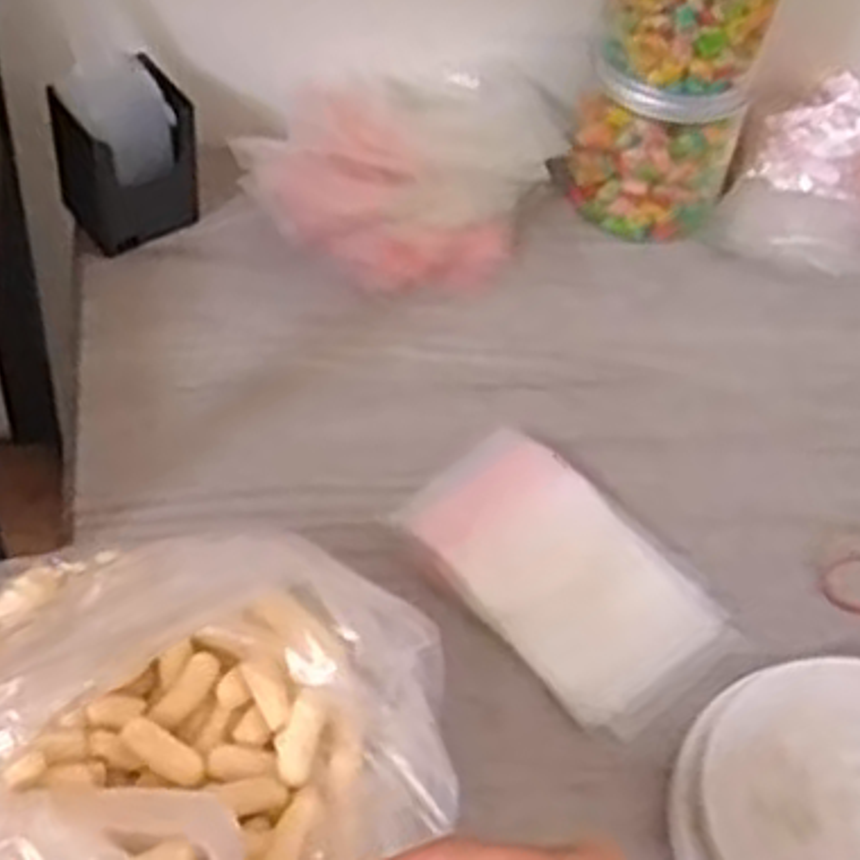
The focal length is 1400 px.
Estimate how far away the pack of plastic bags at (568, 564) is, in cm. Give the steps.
Endpoints: (456, 461), (681, 695)
Real size ≈ 14.8 cm
Size in pixels = √((681 − 456)² + (695 − 461)²) = 325 px
Depth = focal length × real size ÷ size in pixels = 1400 × 14.8 ÷ 325 = 63.8 cm
